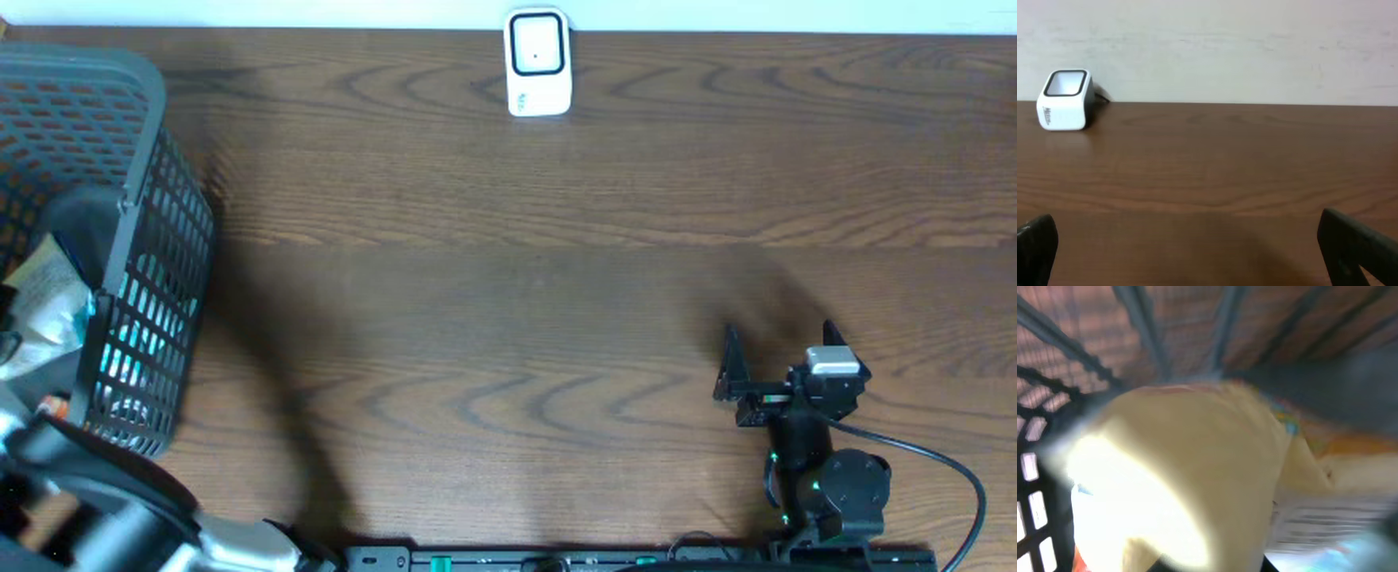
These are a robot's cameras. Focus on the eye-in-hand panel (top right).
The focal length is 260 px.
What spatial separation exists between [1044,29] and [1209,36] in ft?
1.147

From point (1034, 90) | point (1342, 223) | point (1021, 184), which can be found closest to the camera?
point (1342, 223)

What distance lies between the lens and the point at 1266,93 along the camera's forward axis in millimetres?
614

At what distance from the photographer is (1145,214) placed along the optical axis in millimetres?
313

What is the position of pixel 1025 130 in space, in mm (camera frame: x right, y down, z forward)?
(-355, -24, 467)

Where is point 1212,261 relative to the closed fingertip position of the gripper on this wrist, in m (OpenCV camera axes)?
(0.015, 0.088, 0.174)

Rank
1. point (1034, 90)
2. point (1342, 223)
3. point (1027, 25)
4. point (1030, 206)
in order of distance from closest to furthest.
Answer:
point (1342, 223) < point (1030, 206) < point (1027, 25) < point (1034, 90)

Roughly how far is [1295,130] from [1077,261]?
43.3 cm

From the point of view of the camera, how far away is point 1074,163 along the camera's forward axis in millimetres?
390

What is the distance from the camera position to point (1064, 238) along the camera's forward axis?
0.905 feet

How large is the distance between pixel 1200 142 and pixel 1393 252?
1.317ft

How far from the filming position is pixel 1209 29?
0.534 metres

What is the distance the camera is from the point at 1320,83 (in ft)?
1.999

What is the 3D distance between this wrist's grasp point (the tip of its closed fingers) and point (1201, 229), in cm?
21.9

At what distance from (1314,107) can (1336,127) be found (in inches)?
3.81

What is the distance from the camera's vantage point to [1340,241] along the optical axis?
0.289 ft

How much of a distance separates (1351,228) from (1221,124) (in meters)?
0.448

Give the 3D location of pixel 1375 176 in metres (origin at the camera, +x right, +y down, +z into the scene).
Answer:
(0.252, 0.050, 0.412)

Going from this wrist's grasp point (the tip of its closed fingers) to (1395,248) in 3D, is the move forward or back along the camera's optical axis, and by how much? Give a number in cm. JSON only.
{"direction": "back", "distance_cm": 2.3}

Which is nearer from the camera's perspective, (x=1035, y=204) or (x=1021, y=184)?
(x=1035, y=204)

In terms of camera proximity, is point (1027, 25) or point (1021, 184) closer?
point (1021, 184)

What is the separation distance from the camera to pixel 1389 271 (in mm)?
70

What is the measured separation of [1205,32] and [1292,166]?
32.2 centimetres

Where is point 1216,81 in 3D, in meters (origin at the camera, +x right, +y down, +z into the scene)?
(0.019, -0.140, 0.591)

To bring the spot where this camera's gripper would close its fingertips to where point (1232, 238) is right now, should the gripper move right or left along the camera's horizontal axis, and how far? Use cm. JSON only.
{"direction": "right", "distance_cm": 3.7}

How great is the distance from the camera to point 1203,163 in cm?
41.2

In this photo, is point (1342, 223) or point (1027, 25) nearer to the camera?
point (1342, 223)
